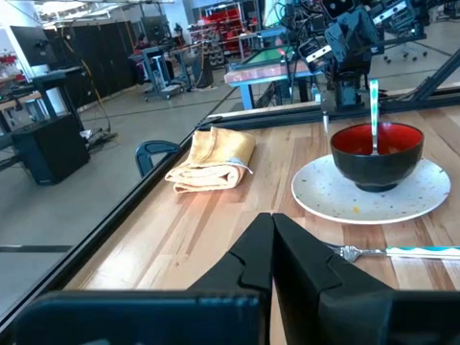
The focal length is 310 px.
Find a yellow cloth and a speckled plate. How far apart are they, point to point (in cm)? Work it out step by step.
Yellow cloth: at (213, 168), depth ≈ 49.0 cm
Speckled plate: at (330, 196), depth ≈ 42.8 cm
Difference in the image plane ≈ 17.3 cm
Depth difference = 49.0 - 42.8 = 6.2 cm
Total distance = √(difference in the image plane² + depth difference²) = √(17.3² + 6.2²) = 18.4 cm
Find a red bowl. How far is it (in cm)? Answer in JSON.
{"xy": [377, 172], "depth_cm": 37.4}
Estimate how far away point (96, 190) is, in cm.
289.7
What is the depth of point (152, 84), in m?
6.020
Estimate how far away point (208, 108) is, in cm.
486.4
